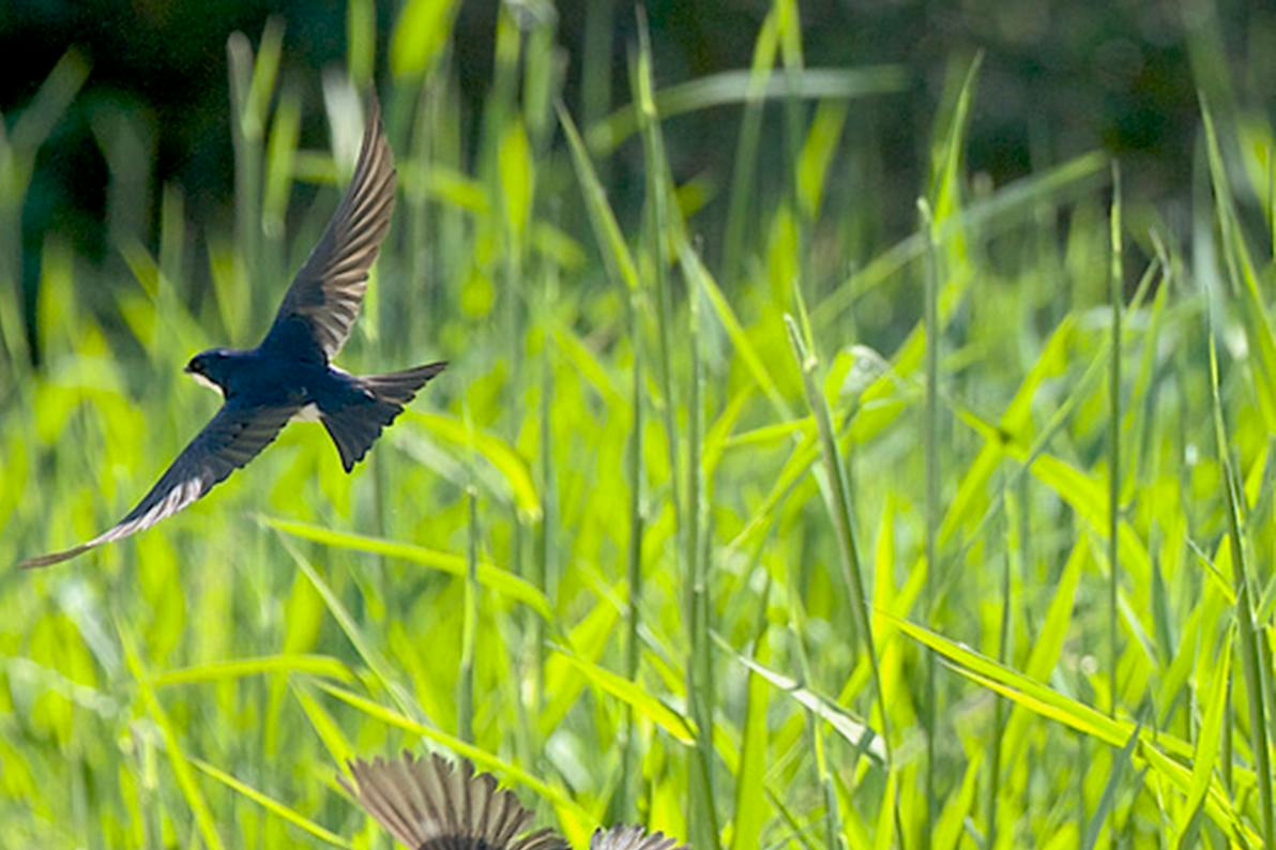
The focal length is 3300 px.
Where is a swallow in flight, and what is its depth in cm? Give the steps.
Pixel: (294, 360)
Edges: (43, 565), (395, 172)
Span in pixels = sqrt((395 - 43)^2 + (565 - 172)^2) = 528 px
Actual span: about 22.0 cm
Depth = focal length * actual span / span in pixels = 3300 * 22.0 / 528 = 137.5 cm
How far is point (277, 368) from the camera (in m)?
1.39
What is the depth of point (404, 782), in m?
1.39
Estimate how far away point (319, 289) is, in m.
1.45
